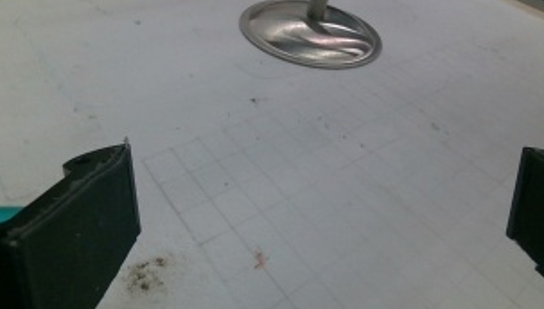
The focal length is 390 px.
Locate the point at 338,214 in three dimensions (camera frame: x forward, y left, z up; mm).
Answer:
(234, -40, -36)

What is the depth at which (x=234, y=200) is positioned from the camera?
23.3 centimetres

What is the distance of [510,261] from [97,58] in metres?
0.331

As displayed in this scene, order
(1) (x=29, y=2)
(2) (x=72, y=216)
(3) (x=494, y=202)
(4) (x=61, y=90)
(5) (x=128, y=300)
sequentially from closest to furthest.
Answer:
1. (2) (x=72, y=216)
2. (5) (x=128, y=300)
3. (3) (x=494, y=202)
4. (4) (x=61, y=90)
5. (1) (x=29, y=2)

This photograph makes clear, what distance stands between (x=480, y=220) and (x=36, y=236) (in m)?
0.253

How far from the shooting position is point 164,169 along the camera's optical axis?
24.3cm

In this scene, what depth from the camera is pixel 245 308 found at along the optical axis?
0.187m

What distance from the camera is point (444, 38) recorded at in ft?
1.448

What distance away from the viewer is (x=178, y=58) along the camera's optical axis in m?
0.335

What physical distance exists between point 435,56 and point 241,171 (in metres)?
0.273

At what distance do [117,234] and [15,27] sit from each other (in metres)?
0.342

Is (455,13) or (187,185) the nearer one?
(187,185)

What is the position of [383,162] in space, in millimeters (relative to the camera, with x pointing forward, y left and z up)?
(273, -79, -5)

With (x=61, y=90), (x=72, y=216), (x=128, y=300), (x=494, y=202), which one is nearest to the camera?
(x=72, y=216)

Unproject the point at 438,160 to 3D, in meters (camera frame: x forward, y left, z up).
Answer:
(0.282, -0.122, -0.004)

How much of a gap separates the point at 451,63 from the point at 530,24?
22.7cm

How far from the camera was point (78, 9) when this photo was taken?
0.374 m

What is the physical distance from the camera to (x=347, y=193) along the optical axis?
248mm

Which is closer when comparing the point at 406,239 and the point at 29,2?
the point at 406,239

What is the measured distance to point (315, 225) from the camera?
0.743 feet

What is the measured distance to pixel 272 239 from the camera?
0.216 metres

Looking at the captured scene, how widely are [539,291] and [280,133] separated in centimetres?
18.2

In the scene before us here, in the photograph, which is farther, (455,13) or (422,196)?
(455,13)
